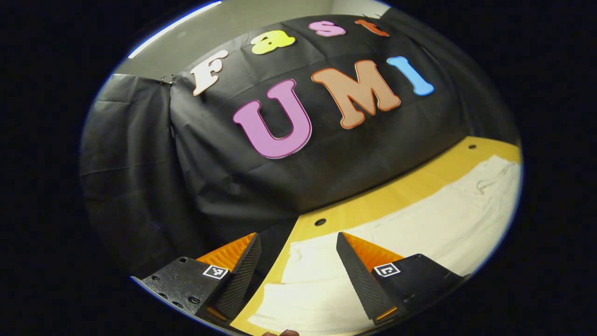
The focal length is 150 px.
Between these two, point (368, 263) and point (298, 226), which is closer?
point (368, 263)

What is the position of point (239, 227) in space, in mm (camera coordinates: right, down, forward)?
(-288, 315, 648)

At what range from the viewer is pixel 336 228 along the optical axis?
445 millimetres

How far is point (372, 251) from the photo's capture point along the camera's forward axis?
92 millimetres

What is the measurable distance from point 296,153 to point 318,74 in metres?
0.370

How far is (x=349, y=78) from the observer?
1.488 feet

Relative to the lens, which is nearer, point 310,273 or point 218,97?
point 310,273

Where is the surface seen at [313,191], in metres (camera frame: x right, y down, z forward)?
(0.064, 0.097, 0.613)

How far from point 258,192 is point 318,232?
0.325m

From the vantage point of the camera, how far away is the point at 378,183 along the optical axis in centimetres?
57.1

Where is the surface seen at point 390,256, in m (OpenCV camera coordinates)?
(0.069, 0.073, 0.078)

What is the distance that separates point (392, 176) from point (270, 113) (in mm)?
585

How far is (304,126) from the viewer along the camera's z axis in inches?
20.74

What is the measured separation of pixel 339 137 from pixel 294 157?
0.194m

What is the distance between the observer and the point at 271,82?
495 mm

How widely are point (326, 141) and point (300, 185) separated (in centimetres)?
22.4

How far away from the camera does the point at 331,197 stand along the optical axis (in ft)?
2.023

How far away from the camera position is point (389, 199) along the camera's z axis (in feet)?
1.476

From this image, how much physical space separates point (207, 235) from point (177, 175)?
14.79 inches

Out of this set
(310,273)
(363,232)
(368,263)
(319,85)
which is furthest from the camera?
(319,85)

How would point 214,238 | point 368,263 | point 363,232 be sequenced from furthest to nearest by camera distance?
point 214,238, point 363,232, point 368,263

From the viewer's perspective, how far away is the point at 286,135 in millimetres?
549

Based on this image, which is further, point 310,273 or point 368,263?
point 310,273
